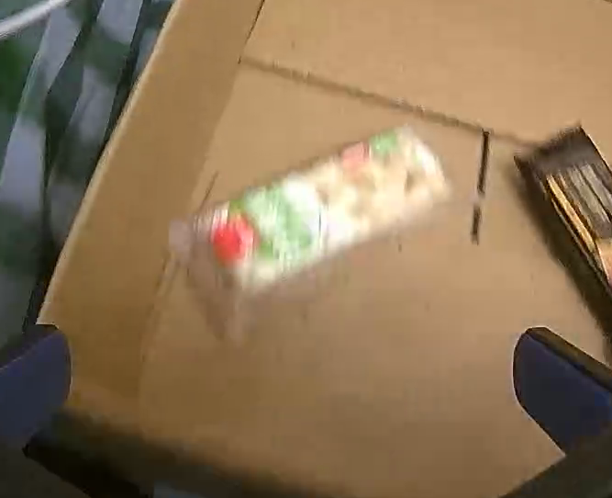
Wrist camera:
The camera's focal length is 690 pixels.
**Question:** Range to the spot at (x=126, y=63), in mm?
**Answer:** 345 millimeters

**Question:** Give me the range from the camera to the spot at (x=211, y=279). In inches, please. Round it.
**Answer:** 11 inches

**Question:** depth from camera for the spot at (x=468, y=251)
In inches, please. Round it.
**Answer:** 12 inches

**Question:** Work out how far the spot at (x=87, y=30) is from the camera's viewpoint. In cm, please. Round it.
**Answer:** 30 centimeters

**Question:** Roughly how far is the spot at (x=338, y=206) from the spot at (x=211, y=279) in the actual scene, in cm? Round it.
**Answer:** 6 centimeters

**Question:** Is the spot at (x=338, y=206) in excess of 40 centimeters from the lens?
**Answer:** No

